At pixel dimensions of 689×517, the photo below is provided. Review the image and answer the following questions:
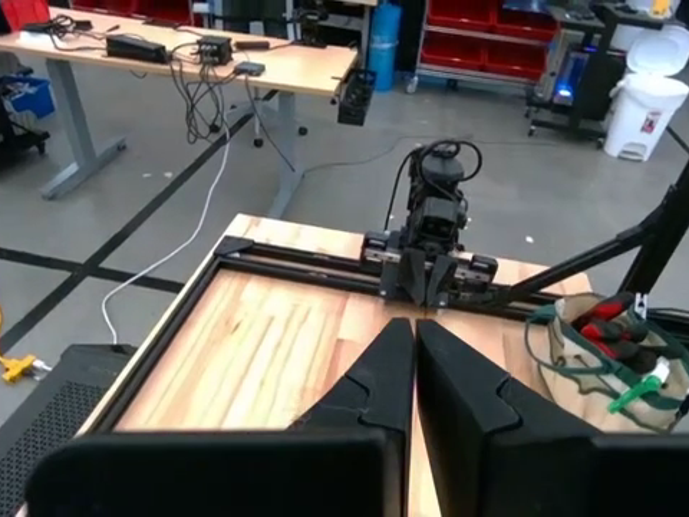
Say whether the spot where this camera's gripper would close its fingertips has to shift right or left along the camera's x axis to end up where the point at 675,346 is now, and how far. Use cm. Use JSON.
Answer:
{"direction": "right", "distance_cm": 41.3}

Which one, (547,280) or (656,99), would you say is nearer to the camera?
(547,280)

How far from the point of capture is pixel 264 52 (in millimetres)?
2317

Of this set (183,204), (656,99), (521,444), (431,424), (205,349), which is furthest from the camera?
(656,99)

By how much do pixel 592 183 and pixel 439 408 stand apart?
3.659 metres

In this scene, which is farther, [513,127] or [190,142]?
[513,127]

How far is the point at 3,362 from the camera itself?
1.722 metres

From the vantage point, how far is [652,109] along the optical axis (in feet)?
10.820

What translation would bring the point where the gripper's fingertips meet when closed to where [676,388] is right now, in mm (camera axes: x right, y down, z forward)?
(388, 138, 427)

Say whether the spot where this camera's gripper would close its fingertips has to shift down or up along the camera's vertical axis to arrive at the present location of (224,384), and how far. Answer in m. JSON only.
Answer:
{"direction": "down", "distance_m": 0.164}

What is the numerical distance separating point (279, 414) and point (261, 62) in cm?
192.3

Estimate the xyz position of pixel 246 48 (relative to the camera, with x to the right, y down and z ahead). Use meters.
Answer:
(-0.486, -1.045, 2.344)

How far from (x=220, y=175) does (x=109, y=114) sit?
1.239m

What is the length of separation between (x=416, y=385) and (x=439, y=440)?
0.013m

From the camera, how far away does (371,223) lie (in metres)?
2.619

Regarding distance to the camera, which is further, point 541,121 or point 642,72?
point 541,121

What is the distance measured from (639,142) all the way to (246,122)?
3.028 m

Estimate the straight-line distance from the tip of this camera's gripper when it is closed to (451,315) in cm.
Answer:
74.6

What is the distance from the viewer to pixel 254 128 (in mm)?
3515

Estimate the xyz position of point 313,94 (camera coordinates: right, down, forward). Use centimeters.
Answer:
(-12.9, -69.8, 199.2)

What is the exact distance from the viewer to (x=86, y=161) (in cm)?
281.6

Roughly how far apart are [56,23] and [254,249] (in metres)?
2.112

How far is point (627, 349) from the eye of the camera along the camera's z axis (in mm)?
561

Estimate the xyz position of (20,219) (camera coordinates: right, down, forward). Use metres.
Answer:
(-1.636, -0.198, 2.438)

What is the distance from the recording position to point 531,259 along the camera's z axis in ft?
8.101

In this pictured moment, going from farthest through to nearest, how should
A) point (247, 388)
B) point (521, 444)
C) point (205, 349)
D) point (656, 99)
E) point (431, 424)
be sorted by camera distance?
point (656, 99)
point (205, 349)
point (247, 388)
point (431, 424)
point (521, 444)

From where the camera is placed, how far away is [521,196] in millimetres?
3026
